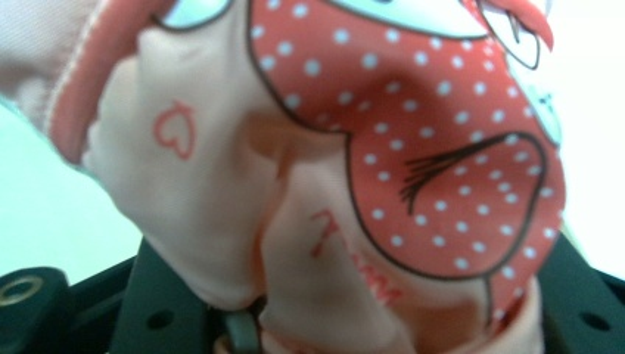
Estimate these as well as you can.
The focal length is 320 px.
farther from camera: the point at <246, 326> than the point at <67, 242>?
no

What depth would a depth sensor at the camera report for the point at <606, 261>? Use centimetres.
24.0cm

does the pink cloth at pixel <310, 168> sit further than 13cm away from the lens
no

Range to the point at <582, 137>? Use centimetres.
26.1cm

